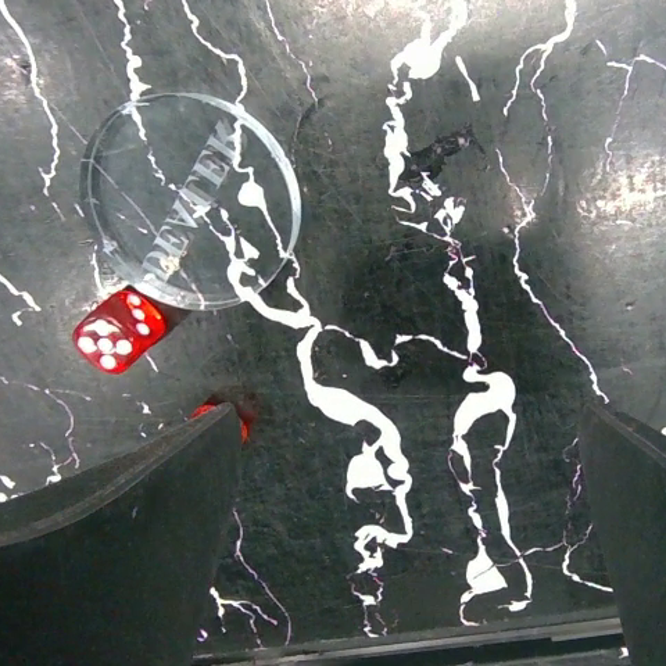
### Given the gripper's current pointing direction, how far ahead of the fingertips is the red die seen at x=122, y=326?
0.029 meters

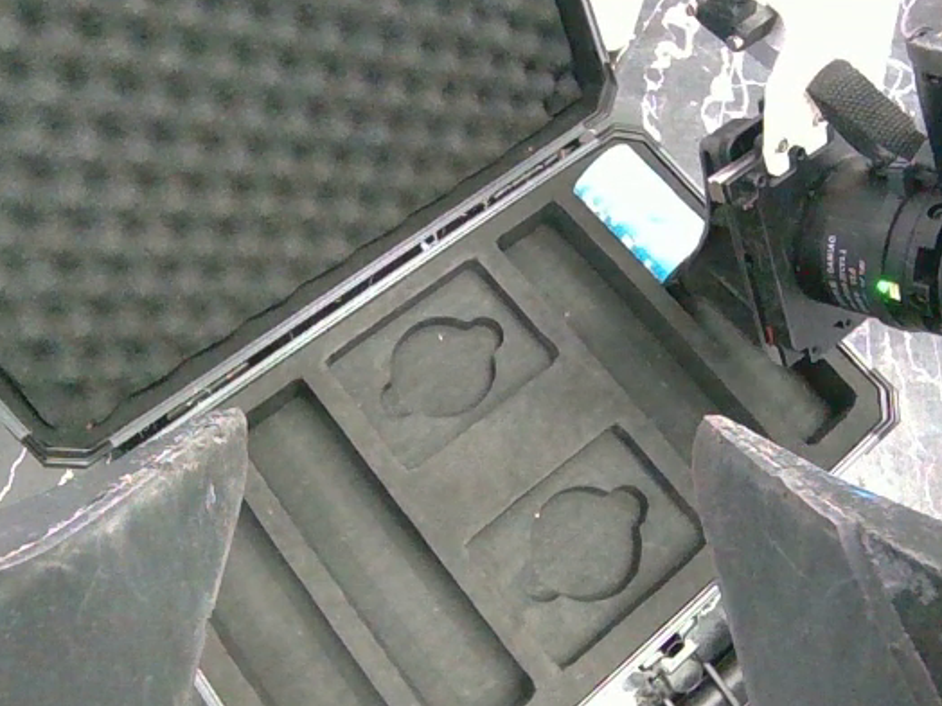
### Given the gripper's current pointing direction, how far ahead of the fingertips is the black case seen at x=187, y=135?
0.204 meters

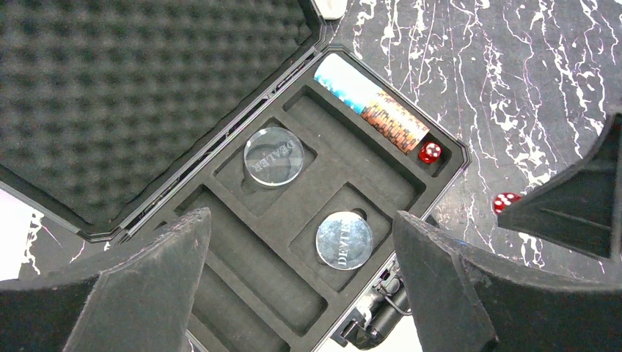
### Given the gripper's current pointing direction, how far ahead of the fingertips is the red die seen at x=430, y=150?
0.164 meters

